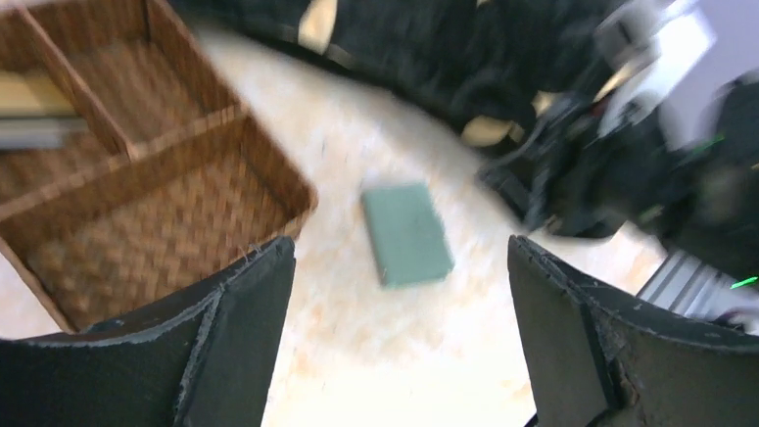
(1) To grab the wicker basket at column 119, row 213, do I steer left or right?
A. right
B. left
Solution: B
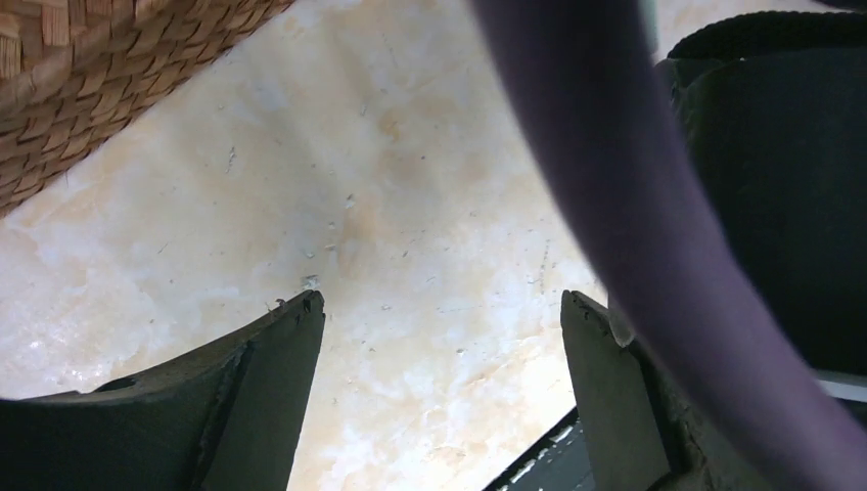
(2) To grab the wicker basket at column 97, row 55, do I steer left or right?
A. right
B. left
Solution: B
